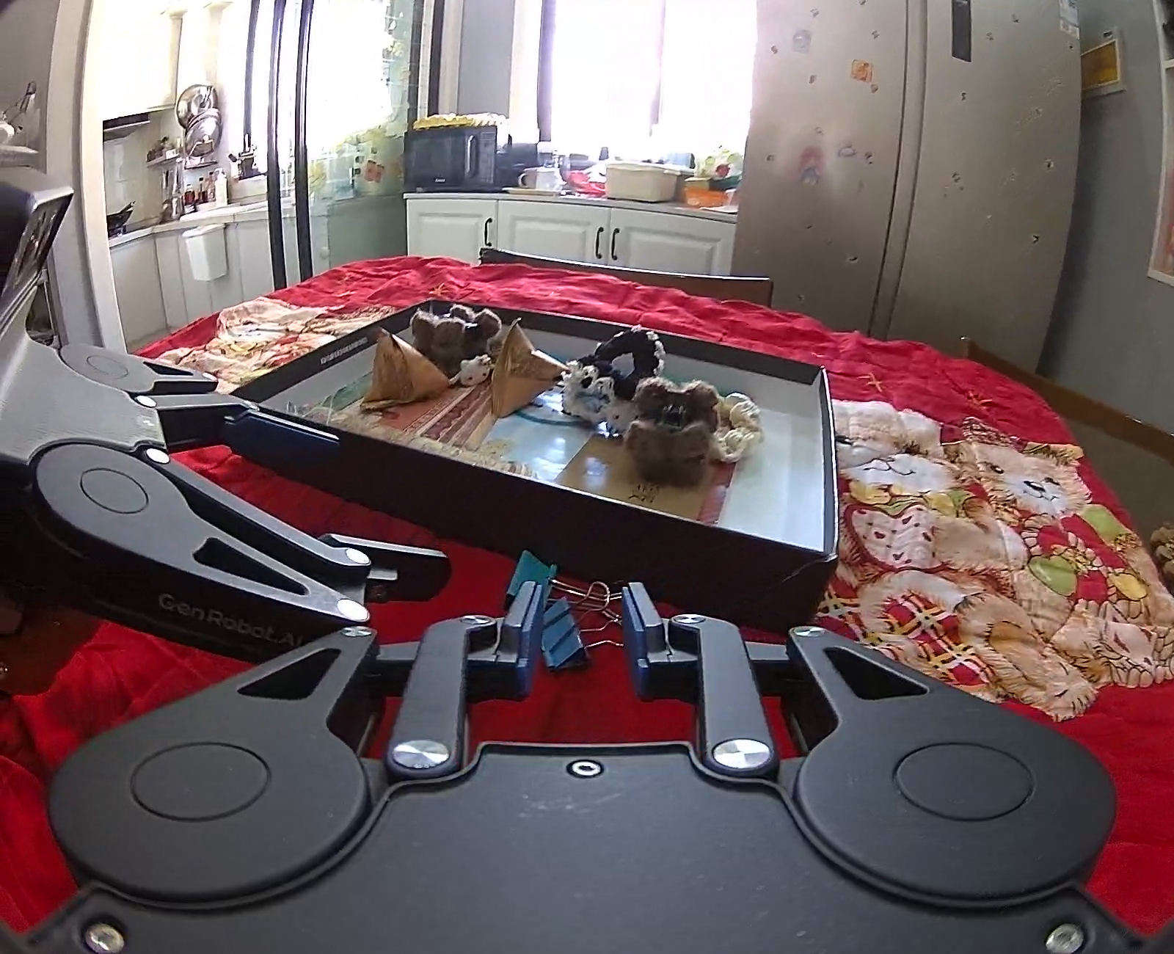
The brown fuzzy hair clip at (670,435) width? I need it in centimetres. 4.0cm
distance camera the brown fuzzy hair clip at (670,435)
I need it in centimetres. 26.1cm
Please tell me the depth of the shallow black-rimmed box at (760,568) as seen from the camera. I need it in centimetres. 18.6cm
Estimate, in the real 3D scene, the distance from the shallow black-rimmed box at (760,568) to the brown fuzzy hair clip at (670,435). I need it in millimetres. 93mm
